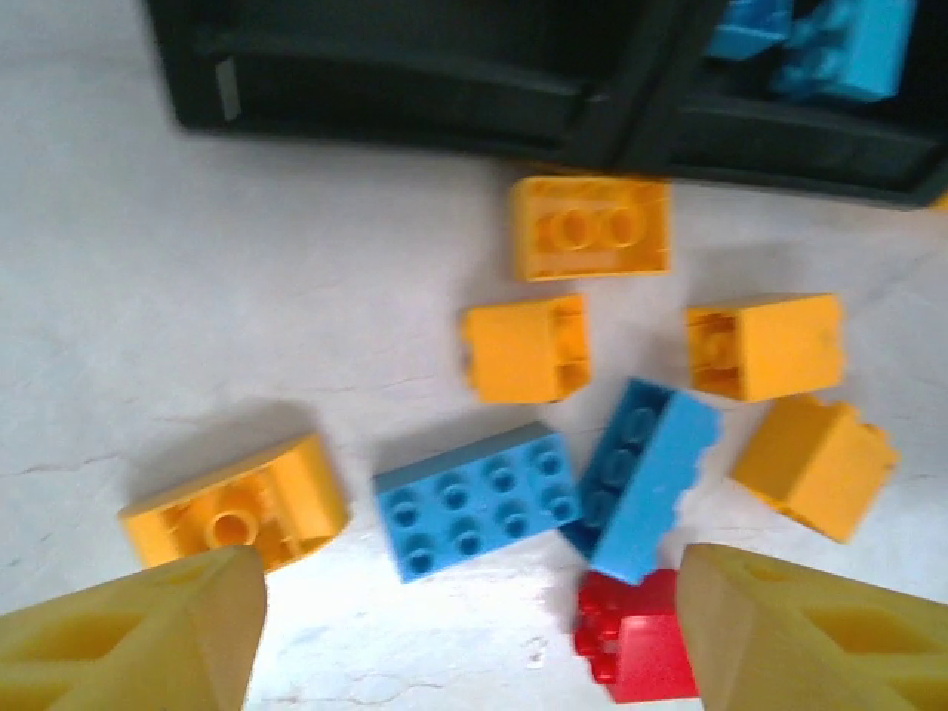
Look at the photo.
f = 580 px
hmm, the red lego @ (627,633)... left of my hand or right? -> Should be right.
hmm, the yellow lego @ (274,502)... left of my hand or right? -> Should be left.
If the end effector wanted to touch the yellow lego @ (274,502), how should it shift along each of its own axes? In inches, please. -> Go 2.2 inches left, 1.6 inches down and 2.6 inches forward.
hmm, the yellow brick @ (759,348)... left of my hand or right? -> Should be right.
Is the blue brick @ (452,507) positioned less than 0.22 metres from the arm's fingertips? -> Yep
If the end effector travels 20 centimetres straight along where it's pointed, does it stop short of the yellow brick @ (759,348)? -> Nope
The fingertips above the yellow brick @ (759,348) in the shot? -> Nope.
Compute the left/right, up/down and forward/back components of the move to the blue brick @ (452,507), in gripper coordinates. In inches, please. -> Using the gripper's own axes, the move from the fingertips to the blue brick @ (452,507) is 0.2 inches left, 2.0 inches down and 3.0 inches forward.
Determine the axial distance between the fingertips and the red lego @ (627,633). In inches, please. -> Around 2.5 inches to go.
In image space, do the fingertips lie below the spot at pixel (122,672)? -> Nope.
